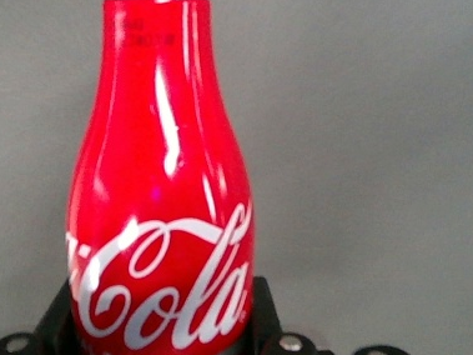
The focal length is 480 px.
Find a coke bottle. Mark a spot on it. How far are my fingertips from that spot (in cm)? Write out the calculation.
Where the fingertips would meet: pixel (160, 301), depth ≈ 15.5 cm
Coke bottle: pixel (161, 219), depth ≈ 10.6 cm
Ahead = object depth - fingertip depth = 10.6 - 15.5 = -4.9 cm
Right of the fingertips ≈ 0.3 cm
Down from the fingertips ≈ -3.5 cm
Total distance = √(ahead² + right² + down²) = √((-4.9)² + 0.3² + (-3.5)²) = 6.0 cm
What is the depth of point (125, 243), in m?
0.108
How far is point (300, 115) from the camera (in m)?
0.278
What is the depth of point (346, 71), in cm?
27.5
